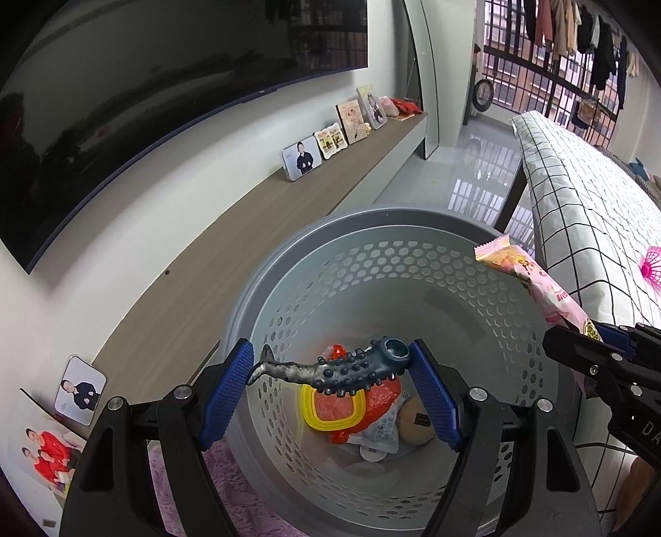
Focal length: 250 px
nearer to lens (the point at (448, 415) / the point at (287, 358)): The point at (448, 415)
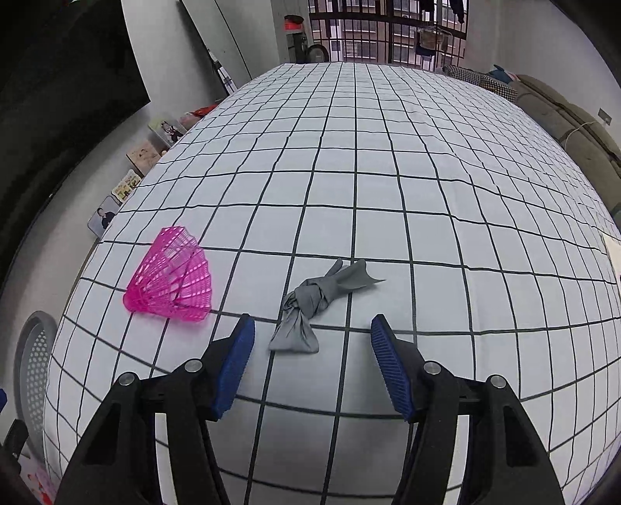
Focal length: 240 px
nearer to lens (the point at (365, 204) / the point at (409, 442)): The point at (409, 442)
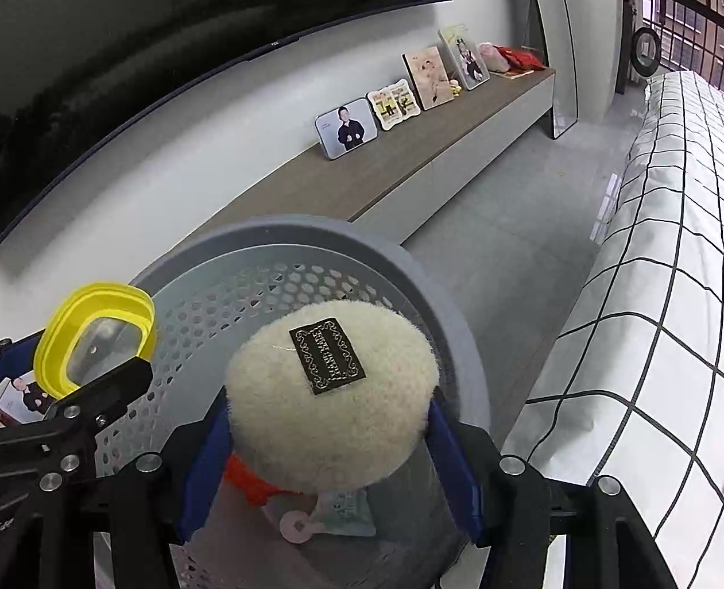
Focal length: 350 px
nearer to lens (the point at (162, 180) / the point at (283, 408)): The point at (283, 408)
